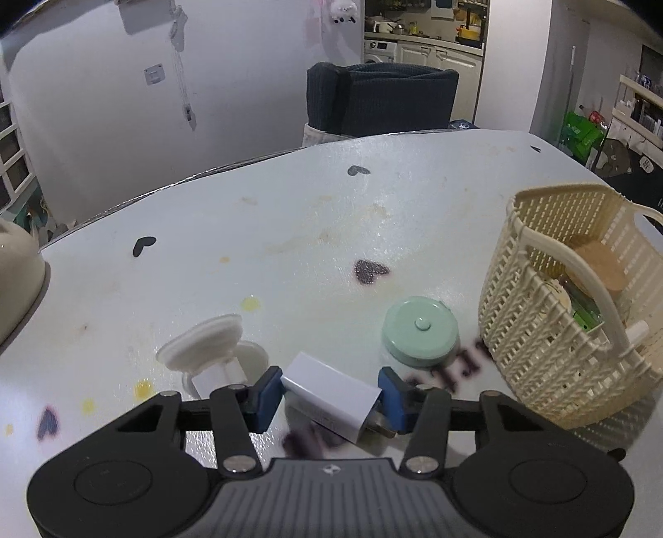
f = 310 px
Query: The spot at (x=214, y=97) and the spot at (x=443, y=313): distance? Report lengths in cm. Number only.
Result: 92.9
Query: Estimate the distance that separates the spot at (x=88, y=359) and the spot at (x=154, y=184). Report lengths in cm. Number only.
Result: 86.7
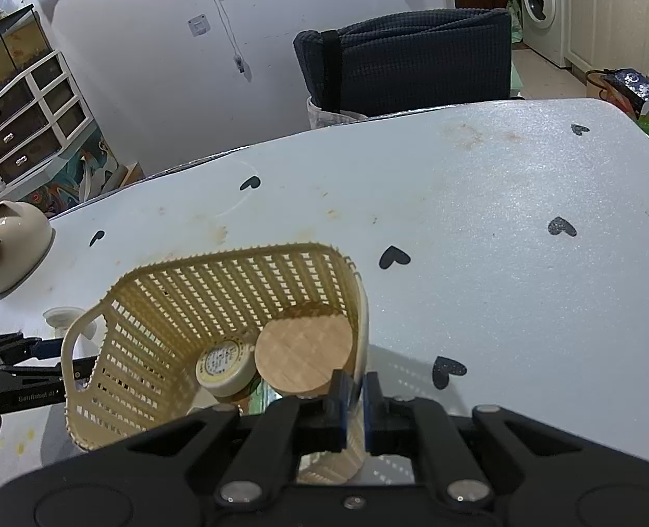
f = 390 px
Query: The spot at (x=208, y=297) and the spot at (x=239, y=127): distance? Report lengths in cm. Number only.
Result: 100.5
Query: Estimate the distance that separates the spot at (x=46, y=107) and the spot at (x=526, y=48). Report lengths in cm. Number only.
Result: 299.7
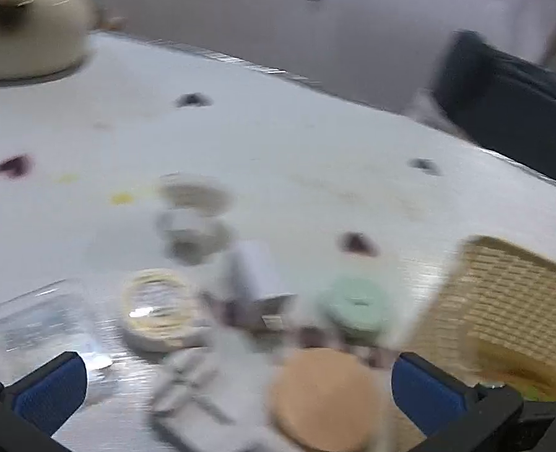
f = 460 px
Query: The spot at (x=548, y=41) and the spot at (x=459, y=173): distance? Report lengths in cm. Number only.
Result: 81.0
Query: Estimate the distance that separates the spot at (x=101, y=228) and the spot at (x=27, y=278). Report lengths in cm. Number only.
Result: 6.8
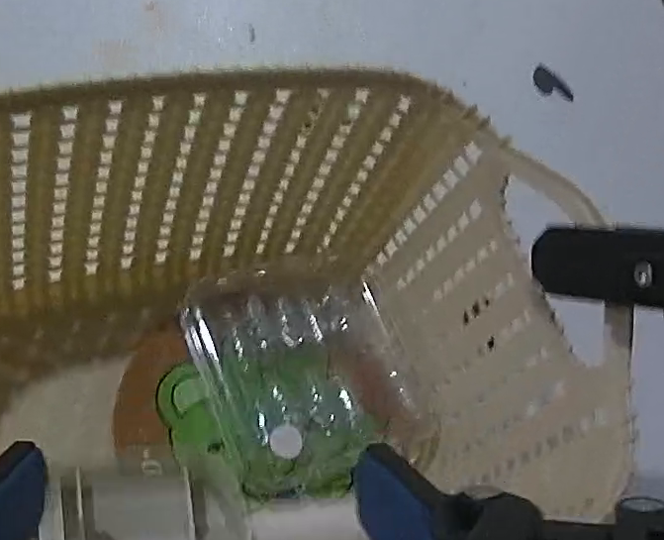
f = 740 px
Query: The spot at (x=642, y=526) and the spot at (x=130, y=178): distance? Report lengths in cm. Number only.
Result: 15.9
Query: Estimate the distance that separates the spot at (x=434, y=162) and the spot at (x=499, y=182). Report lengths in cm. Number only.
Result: 2.4
